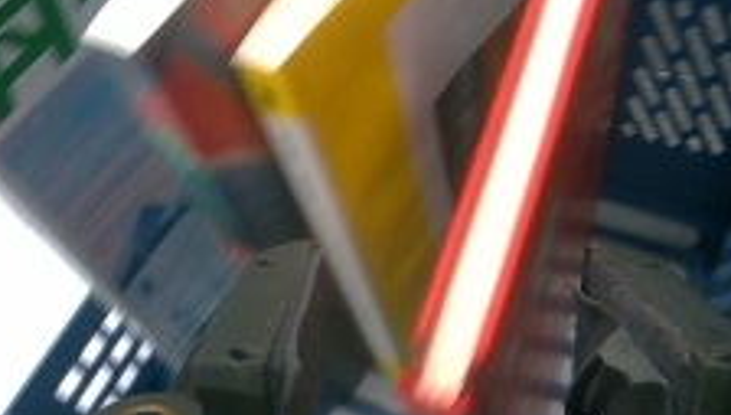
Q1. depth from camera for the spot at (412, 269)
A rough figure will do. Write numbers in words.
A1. twenty-nine centimetres

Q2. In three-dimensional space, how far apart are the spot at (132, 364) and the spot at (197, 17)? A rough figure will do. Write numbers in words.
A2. twenty-three centimetres

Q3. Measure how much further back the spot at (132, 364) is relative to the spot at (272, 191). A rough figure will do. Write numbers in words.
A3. thirteen centimetres

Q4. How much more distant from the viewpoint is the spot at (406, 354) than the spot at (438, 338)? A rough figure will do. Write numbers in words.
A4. twenty-one centimetres

